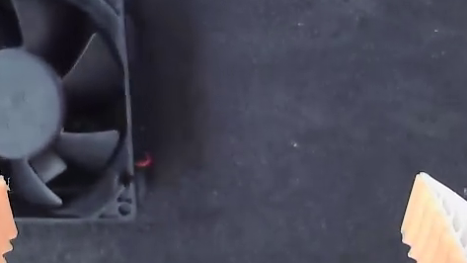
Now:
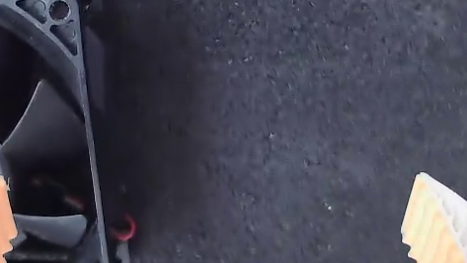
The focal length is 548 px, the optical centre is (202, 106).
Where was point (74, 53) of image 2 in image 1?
[119, 15]
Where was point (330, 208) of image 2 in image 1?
[295, 145]
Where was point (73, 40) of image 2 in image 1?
[118, 6]
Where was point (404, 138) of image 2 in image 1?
[348, 91]
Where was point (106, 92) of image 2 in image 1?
[132, 53]
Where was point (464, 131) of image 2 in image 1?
[396, 87]
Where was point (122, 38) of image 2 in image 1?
[144, 18]
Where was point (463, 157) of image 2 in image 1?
[398, 107]
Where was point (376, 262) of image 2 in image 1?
[337, 194]
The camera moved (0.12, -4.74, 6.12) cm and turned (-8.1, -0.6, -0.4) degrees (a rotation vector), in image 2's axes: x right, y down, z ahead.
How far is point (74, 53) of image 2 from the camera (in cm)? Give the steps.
In image 1: (119, 15)
Lens distortion: small
With the camera's turn undone = (119, 15) rotated by (8.1, 0.6, 0.4) degrees = (123, -67)
Shift in y = -67 − 53 = -120 px
Pixels from centre = -67 − 106 = -173 px
Depth = (focal length × move down − pixels from centre × move ahead) ÷ shift = (548 × (-4.74) − (-173) × 6.12) ÷ (-120) = (-2597.52 − (-1058.76)) ÷ (-120) = -1538.76 ÷ (-120) = 12.8 cm
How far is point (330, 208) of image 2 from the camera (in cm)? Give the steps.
In image 1: (295, 145)
Lens distortion: too large to triangulate
Estimated depth ≈ 16.6 cm
